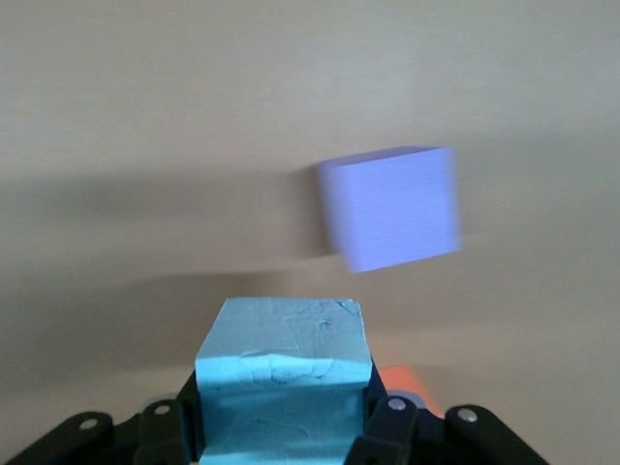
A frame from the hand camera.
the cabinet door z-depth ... Cabinet door not visible
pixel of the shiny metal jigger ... No shiny metal jigger in this image
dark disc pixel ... No dark disc in view
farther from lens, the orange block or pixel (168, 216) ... The orange block
